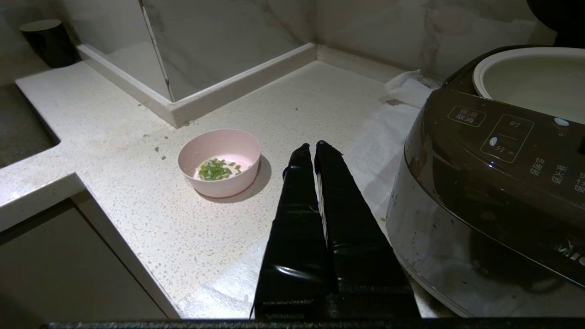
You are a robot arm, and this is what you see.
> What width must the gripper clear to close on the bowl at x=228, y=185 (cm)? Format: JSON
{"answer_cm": 11.6}
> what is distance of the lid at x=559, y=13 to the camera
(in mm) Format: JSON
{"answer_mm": 346}
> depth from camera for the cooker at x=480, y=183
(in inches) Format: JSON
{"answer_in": 6.9}
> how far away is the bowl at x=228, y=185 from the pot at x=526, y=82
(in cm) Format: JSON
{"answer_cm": 40.6}
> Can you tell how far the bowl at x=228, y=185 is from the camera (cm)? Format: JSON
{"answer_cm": 39.2}
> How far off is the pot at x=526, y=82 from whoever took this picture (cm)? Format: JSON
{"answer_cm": 36.9}
